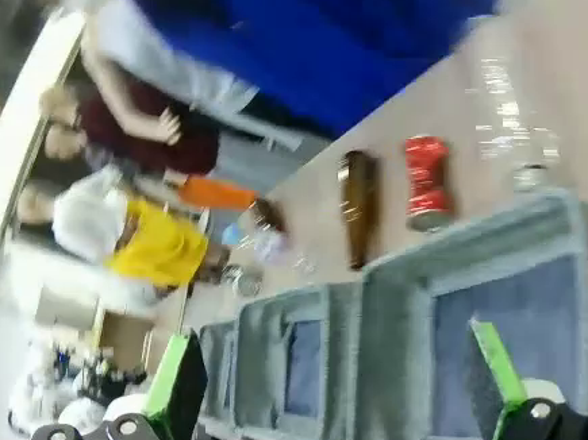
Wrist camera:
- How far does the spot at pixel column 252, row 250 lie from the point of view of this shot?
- 114.1 cm from the camera.
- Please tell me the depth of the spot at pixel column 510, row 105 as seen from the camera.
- Estimated at 52.2 cm.
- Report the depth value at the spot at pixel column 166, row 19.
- Depth: 78.4 cm.
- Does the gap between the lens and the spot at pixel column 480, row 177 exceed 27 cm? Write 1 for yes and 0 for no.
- 1
